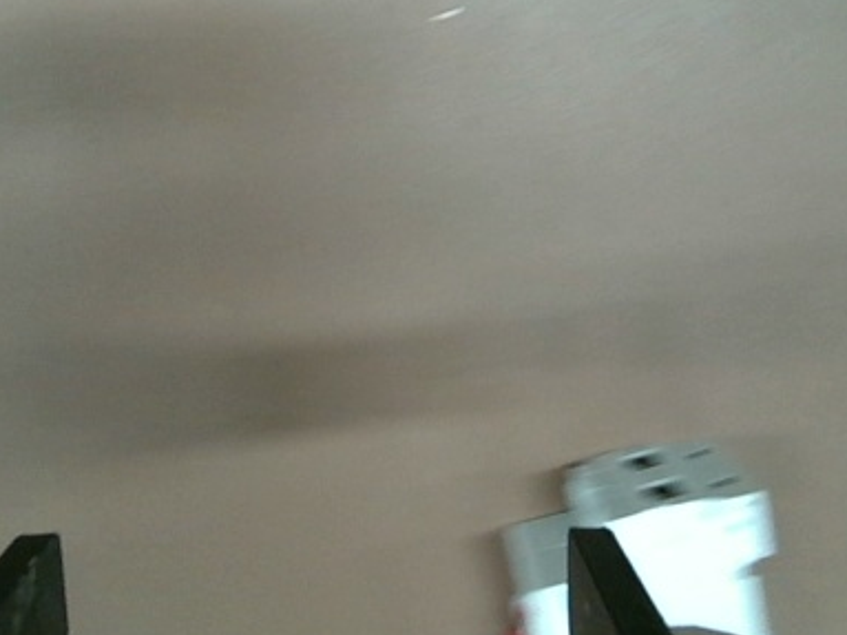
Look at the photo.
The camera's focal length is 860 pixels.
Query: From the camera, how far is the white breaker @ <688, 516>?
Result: 234 millimetres, roughly.
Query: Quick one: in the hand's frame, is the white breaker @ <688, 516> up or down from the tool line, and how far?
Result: It's 26 millimetres down in the gripper's frame.
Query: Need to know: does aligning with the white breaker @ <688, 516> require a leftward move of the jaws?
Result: Nope.
